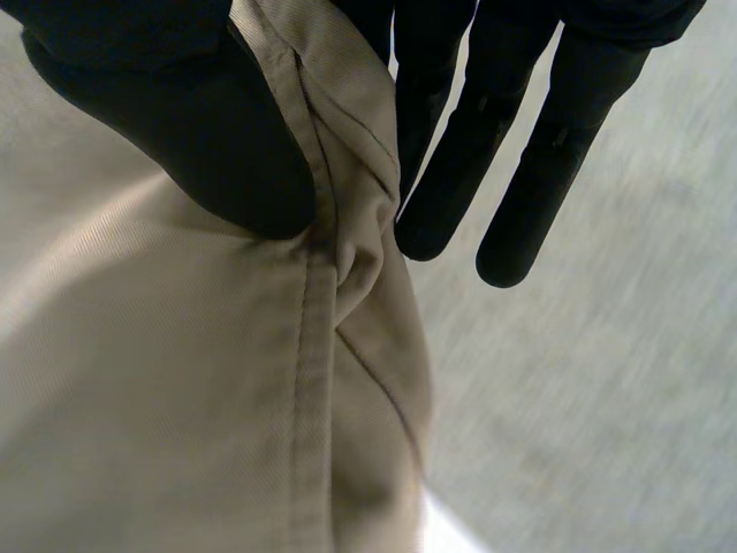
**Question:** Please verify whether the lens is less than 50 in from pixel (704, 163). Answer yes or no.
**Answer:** yes

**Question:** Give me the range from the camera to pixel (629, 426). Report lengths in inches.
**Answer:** approx. 24.0 in

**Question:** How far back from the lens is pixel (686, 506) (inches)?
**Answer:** approx. 23.0 in

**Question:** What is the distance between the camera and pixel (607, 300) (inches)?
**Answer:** approx. 24.7 in

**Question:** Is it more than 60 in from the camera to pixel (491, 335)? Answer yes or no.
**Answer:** no

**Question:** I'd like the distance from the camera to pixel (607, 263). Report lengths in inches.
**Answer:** approx. 24.8 in

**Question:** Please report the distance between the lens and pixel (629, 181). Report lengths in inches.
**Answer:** approx. 24.6 in

